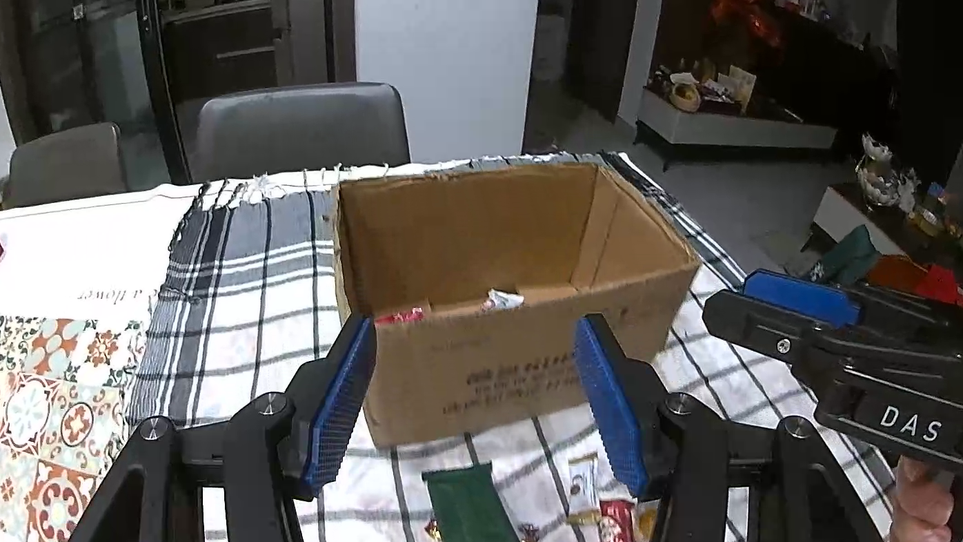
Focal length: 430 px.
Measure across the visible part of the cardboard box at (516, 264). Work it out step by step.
Physical size ≈ 19.7 cm
Opposite edges: (504, 169), (535, 414)
Apparent size = √((535 - 504)² + (414 - 169)²) = 247 px
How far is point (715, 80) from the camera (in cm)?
228.7
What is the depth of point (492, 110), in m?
1.467
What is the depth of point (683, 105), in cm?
205.9
